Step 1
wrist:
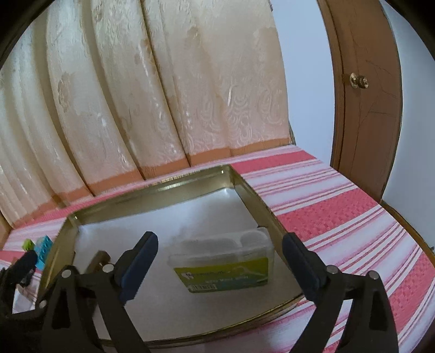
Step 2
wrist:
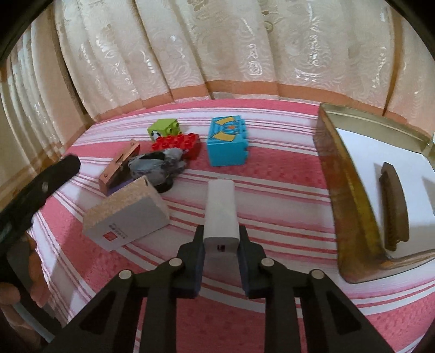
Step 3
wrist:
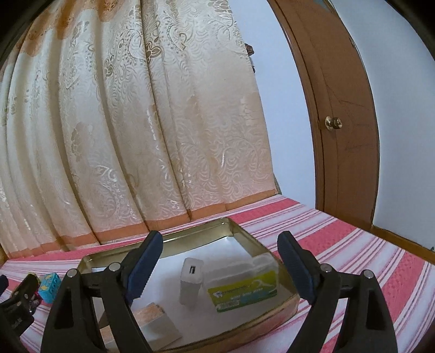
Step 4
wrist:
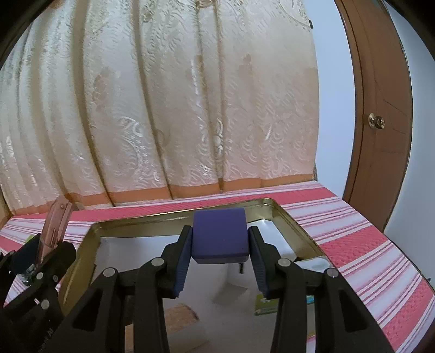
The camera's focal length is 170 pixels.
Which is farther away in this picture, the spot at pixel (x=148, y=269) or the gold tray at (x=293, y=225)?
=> gold tray at (x=293, y=225)
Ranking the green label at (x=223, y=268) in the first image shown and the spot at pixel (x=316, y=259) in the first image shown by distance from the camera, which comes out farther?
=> green label at (x=223, y=268) in the first image shown
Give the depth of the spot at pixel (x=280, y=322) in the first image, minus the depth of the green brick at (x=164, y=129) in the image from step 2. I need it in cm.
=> -11.2
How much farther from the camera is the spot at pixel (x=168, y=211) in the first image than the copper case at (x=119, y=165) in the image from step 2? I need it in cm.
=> 6.7
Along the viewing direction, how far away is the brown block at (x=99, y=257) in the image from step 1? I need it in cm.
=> 15.1
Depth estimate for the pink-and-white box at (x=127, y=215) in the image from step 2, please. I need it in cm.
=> 12.0
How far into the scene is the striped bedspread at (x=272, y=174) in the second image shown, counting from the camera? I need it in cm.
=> 16.9
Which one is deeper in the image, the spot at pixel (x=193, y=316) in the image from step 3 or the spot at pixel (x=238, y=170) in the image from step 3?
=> spot at pixel (x=238, y=170) in the image from step 3
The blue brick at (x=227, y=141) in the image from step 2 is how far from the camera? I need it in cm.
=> 16.5
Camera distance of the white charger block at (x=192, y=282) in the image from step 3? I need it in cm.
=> 14.2
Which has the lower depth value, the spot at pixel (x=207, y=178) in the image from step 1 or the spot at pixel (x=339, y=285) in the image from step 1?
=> spot at pixel (x=339, y=285) in the image from step 1
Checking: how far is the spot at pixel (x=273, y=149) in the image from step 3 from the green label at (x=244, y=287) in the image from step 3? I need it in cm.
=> 45.9
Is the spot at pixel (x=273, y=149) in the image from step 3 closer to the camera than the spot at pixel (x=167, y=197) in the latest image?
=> No.
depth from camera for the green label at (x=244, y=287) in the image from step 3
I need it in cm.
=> 14.4
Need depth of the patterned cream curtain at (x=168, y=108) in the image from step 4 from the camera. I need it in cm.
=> 28.1
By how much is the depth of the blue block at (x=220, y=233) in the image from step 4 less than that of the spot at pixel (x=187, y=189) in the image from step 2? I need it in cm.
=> 6.4
